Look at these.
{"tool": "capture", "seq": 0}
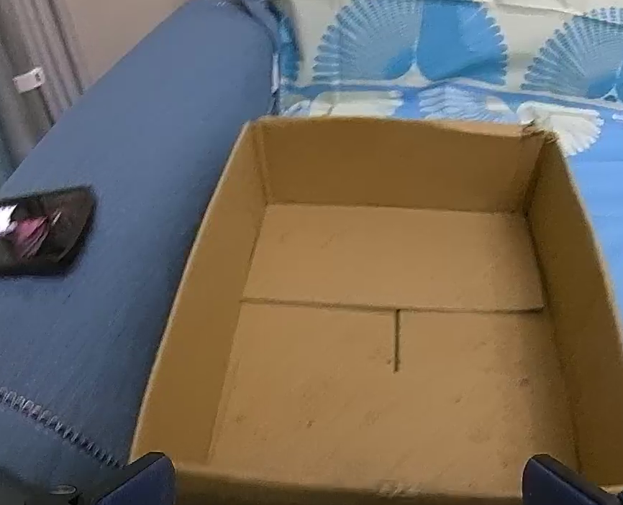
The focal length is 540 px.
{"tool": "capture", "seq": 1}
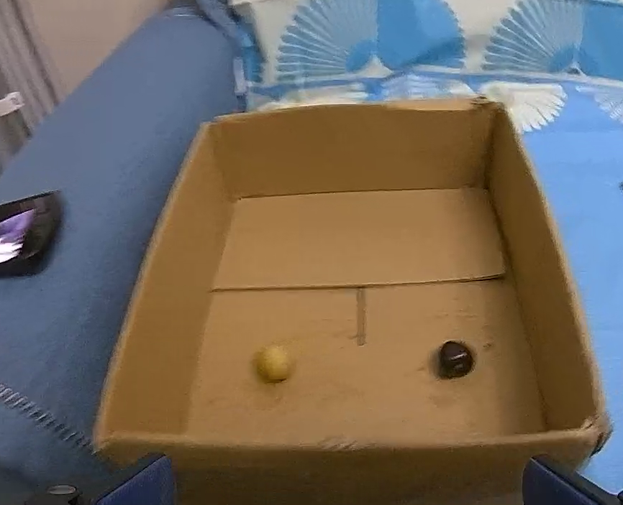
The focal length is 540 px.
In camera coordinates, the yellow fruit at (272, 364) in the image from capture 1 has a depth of 39.1 cm.
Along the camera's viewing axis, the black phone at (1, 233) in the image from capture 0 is 33.7 cm out.
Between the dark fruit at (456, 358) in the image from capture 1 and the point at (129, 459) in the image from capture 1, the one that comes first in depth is the point at (129, 459) in the image from capture 1.
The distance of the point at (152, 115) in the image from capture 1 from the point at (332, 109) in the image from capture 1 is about 18.5 cm.
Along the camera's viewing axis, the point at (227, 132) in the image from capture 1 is 51.2 cm out.
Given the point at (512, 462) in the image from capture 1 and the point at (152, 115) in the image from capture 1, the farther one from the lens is the point at (152, 115) in the image from capture 1.
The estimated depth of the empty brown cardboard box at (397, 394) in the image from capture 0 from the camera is 38.5 cm.
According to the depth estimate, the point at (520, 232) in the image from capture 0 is 49.3 cm from the camera.
